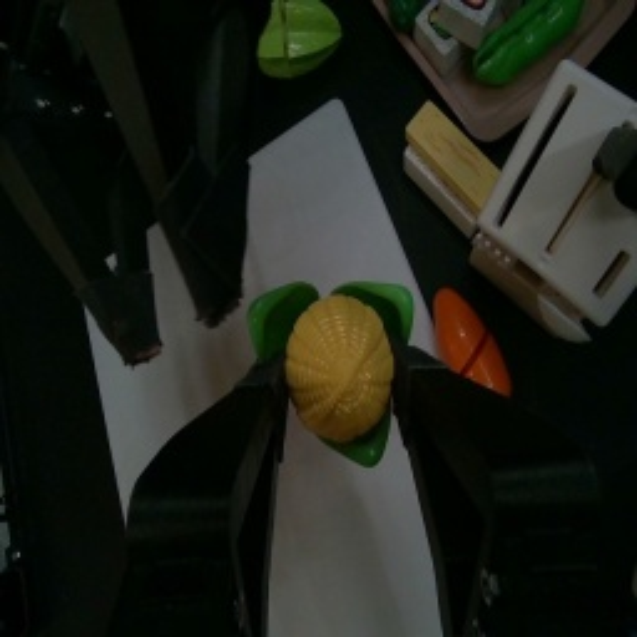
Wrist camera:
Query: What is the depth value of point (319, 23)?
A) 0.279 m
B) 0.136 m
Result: A)
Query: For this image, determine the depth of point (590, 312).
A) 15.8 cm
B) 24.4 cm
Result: A)
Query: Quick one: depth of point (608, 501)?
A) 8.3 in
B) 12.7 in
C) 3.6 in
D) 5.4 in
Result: A)
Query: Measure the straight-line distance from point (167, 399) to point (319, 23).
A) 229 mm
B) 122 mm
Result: A)
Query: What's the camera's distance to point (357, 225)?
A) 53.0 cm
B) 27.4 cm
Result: B)
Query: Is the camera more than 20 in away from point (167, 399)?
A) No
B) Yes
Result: A)
